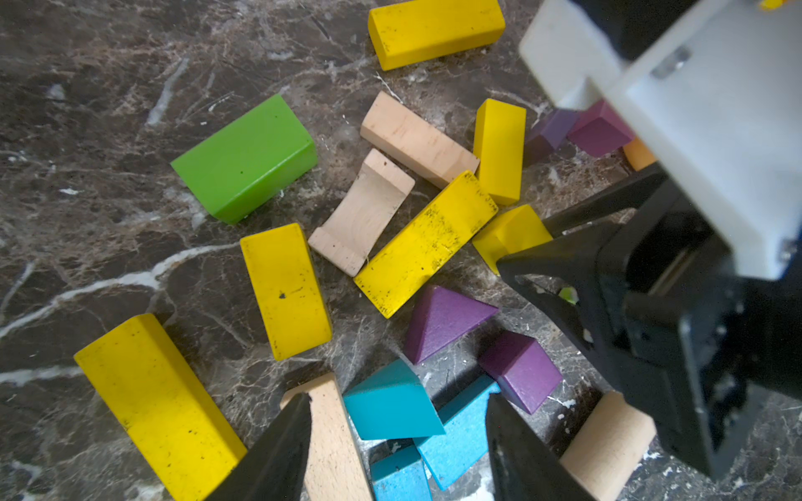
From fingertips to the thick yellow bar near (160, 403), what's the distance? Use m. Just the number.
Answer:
0.121
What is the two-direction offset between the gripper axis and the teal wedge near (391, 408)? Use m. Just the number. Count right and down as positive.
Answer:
(-0.003, 0.048)
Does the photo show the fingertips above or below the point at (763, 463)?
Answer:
above
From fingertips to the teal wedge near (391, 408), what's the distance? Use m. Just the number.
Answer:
0.059
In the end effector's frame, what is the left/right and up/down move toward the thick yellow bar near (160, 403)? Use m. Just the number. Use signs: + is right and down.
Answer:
(-0.113, 0.033)
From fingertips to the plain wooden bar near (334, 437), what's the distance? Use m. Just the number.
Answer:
0.076
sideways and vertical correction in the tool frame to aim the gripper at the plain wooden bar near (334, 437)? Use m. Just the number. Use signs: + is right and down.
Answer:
(-0.033, 0.062)
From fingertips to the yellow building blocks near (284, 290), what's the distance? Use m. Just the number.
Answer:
0.076
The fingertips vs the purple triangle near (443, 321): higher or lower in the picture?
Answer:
lower
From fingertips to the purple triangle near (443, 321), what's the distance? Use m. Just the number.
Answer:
0.063
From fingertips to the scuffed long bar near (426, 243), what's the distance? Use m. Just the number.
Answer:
0.086
